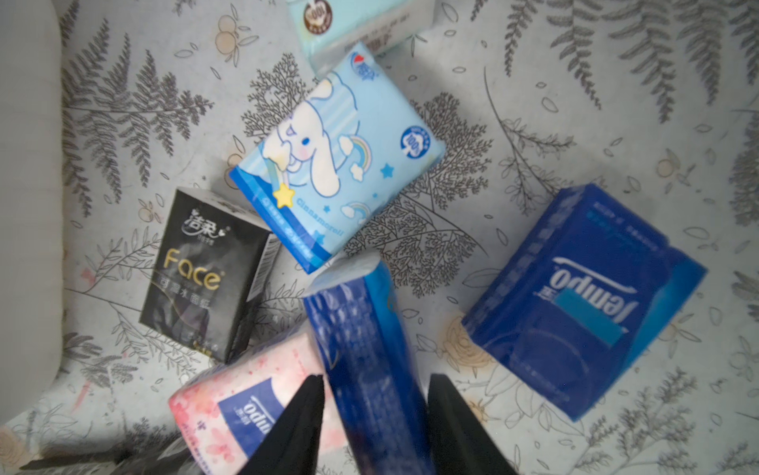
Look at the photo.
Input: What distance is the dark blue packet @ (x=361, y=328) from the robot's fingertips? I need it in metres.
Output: The gap is 0.031 m.
